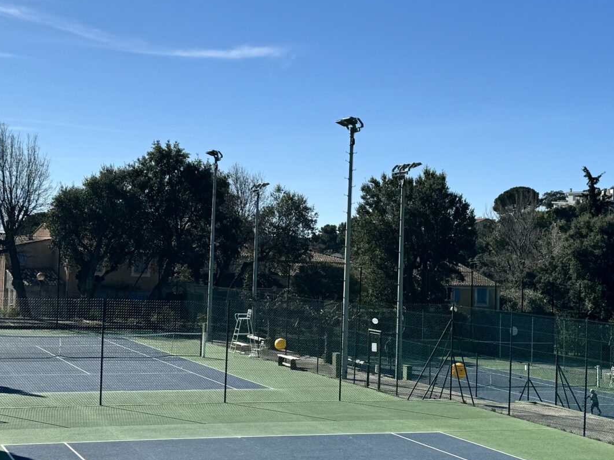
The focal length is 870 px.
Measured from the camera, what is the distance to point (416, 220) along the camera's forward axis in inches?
2149

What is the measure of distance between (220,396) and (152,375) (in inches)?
208

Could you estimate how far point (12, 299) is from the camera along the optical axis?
52.7 meters

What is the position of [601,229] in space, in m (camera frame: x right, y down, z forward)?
(16.04, -0.02, 47.44)

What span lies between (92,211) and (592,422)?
37.2 m

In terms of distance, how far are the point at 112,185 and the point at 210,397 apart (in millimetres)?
31266

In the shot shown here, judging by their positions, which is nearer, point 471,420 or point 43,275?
point 471,420

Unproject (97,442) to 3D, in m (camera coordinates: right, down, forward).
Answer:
(-4.41, 4.49, 18.28)

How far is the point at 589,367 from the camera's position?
1466 inches

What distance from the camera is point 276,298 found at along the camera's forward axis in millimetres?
44370

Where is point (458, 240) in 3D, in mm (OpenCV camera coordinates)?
(9562, 639, 54933)

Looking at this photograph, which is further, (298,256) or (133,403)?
(298,256)

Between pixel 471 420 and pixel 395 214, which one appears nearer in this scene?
pixel 471 420

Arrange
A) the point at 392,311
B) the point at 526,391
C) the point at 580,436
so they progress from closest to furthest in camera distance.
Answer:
the point at 580,436 → the point at 526,391 → the point at 392,311

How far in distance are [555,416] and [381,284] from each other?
29623mm

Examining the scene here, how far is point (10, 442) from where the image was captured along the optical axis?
702 inches

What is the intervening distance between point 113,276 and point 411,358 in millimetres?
27081

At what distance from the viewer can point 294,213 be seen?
61670 mm

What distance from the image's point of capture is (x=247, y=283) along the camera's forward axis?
197ft

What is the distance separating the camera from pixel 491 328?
43003 mm

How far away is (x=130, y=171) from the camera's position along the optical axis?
55.5m

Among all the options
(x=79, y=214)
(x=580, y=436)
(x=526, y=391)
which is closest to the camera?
(x=580, y=436)

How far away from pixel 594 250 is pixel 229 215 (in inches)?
928
